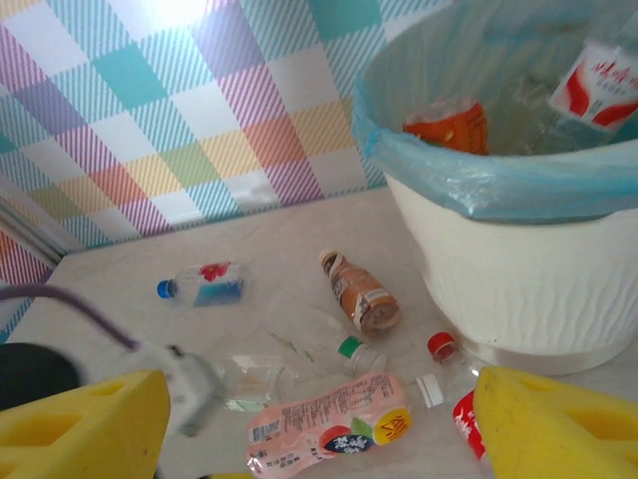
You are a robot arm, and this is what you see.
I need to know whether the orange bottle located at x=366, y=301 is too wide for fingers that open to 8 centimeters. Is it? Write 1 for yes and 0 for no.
0
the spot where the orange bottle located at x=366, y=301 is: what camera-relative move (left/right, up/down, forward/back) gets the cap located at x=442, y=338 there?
left: 7.9 centimeters, then up: 3.6 centimeters, then forward: 3.3 centimeters
